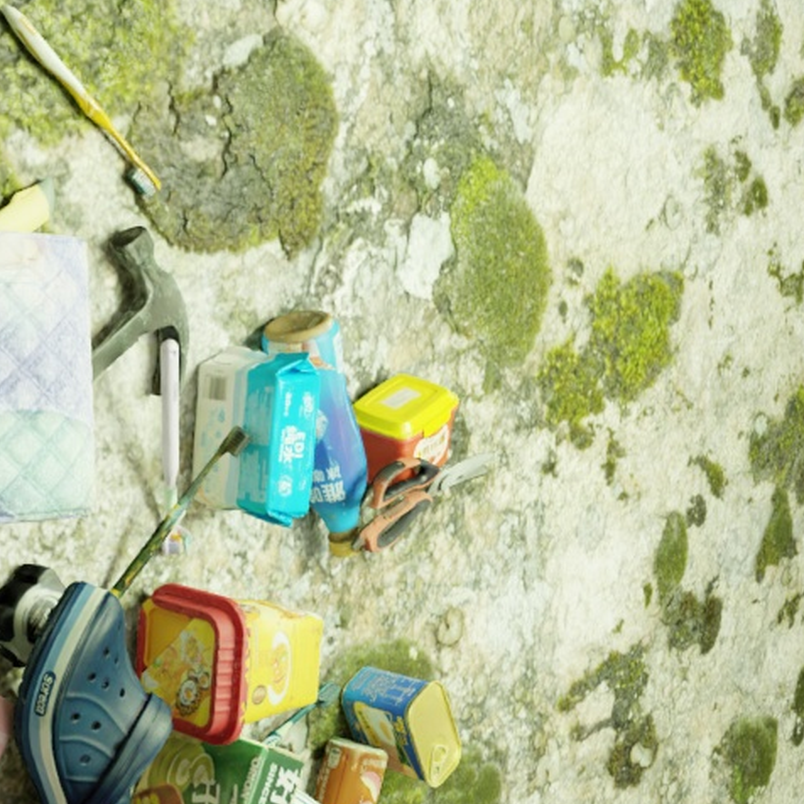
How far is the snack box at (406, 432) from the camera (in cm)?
139.0
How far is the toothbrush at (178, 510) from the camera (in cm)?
120.0
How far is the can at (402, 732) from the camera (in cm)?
144.3
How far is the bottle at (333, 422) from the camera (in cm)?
132.1
